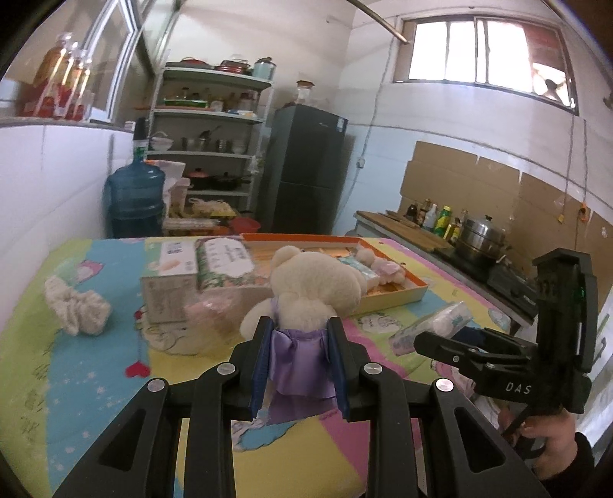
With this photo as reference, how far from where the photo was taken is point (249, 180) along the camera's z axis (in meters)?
2.039

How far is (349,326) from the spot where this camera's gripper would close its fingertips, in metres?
0.194

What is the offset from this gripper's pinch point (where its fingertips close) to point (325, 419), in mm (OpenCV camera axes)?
(21, 107, 48)

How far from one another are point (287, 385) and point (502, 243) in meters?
1.289

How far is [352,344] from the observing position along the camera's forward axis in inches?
3.76

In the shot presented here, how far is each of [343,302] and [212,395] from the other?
92 millimetres

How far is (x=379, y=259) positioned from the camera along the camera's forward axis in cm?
45.0

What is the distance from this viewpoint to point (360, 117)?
2046 mm

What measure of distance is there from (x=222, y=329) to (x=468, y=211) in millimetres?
1648

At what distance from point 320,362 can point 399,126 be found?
7.111ft

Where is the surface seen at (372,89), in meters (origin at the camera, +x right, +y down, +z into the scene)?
(0.709, -1.748, 1.855)

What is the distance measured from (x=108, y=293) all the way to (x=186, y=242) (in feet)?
0.467

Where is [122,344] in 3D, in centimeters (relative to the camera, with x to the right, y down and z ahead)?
(-19.3, 8.9, 18.8)

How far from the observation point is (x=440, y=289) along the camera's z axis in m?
0.481

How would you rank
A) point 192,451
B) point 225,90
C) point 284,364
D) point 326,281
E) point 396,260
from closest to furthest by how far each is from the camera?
point 192,451
point 284,364
point 326,281
point 396,260
point 225,90

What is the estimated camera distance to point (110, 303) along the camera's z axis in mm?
232

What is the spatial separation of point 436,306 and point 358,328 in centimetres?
21.2

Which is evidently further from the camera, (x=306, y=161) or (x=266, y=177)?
(x=266, y=177)

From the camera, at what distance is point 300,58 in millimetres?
1901

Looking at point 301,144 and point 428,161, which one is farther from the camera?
point 301,144

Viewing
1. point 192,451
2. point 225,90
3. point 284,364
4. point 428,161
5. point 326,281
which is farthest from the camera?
point 225,90

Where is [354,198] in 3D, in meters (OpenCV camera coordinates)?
(0.517, -0.632, 2.264)

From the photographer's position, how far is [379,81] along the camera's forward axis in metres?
1.753

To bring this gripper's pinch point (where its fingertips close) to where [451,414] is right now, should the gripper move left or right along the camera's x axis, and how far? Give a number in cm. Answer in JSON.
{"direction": "right", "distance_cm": 4.5}

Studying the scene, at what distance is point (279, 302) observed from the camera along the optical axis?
129mm

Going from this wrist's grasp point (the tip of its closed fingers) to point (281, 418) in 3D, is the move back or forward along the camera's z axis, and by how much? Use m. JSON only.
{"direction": "back", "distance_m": 0.033}

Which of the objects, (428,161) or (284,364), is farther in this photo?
(428,161)
